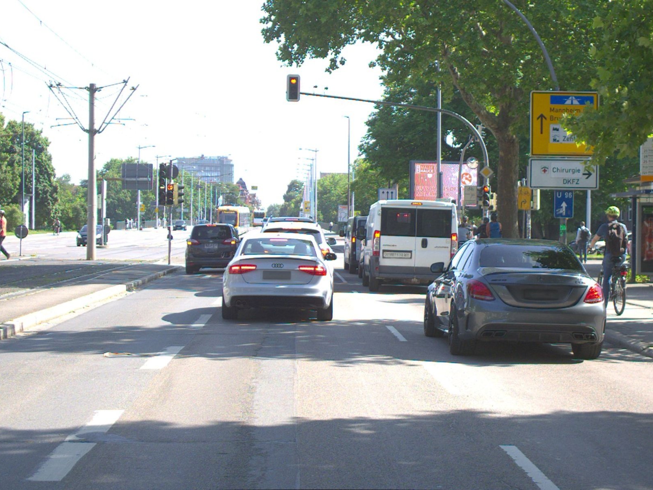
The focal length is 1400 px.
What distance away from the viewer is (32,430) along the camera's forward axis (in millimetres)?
10424

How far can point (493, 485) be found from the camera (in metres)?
8.44

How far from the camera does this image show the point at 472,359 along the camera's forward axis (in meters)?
16.6

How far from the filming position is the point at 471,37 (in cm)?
4740

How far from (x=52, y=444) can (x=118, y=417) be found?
4.62 ft

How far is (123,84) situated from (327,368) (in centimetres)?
4389

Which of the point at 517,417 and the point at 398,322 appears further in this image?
the point at 398,322

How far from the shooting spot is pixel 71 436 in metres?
10.1

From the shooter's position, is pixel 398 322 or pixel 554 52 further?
pixel 554 52

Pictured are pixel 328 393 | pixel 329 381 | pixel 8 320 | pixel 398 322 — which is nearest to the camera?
pixel 328 393

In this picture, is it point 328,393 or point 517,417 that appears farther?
point 328,393

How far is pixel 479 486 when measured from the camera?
27.5ft

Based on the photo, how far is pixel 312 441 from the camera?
9980 mm

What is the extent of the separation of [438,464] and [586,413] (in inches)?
124

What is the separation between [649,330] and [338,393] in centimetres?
911

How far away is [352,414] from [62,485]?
143 inches

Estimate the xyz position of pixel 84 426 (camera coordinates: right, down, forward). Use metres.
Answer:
(-1.84, 1.38, 10.67)

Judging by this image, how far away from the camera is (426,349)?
58.8 ft

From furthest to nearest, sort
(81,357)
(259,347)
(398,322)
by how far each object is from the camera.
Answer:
(398,322), (259,347), (81,357)

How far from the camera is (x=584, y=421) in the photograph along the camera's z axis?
1147cm

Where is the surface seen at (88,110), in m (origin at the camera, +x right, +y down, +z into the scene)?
(-9.91, -5.57, 58.21)

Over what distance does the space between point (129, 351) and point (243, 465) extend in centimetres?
807

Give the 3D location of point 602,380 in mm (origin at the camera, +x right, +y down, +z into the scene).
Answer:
(2883, 1406, 14615)
